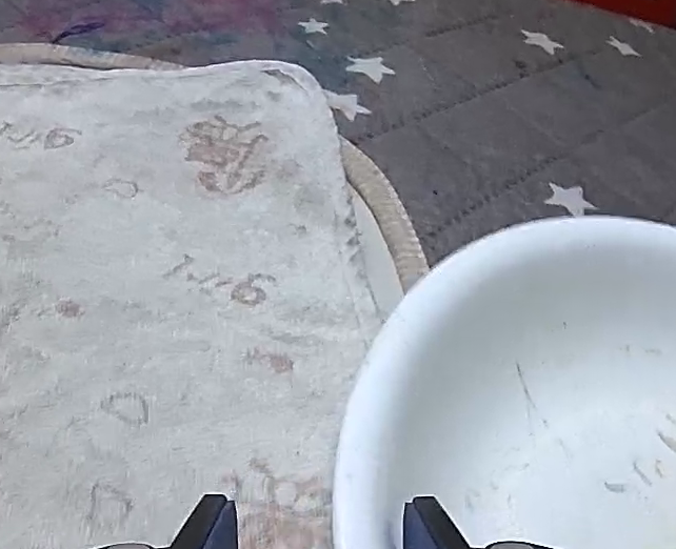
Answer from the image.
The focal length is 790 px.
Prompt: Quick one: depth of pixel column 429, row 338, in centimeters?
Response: 20.3 centimeters

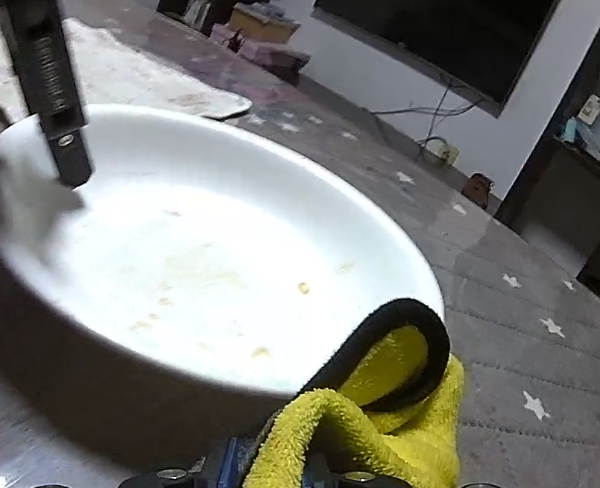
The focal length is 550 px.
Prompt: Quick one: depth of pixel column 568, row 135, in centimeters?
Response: 176.2 centimeters

